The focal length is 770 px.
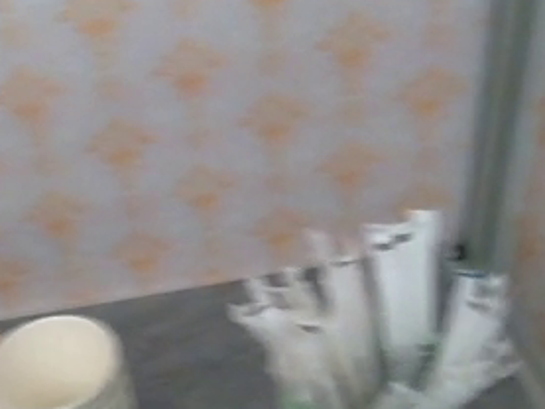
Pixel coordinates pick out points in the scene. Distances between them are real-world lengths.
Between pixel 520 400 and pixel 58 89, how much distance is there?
0.465 meters

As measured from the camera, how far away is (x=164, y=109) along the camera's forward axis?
0.690 metres

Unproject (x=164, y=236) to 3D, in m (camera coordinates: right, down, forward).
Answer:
(-0.109, 0.033, 0.763)

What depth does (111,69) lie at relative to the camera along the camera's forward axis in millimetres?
658

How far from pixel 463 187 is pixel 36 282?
443 mm

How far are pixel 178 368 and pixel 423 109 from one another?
13.00 inches

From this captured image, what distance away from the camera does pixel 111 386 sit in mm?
469

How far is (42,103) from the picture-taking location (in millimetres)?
660

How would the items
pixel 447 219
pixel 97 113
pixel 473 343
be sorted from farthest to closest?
pixel 447 219 > pixel 97 113 > pixel 473 343

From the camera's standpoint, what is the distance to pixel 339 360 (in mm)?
420

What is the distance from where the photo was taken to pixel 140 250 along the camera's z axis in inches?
30.16

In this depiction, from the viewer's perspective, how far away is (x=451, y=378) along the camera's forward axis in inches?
15.56

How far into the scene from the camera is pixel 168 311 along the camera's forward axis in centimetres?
74.3

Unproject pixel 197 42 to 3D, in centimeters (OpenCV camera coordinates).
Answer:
(-6.5, -13.6, 66.3)

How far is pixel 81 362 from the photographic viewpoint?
0.482 m

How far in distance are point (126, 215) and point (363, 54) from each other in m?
0.262

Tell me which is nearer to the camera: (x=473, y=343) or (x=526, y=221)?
(x=473, y=343)

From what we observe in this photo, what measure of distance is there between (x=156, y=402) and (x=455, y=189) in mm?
373

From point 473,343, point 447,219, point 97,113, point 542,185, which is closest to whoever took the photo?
point 473,343

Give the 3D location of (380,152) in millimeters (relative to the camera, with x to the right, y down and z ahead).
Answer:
(101, -48, 765)

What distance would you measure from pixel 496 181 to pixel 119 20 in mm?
388
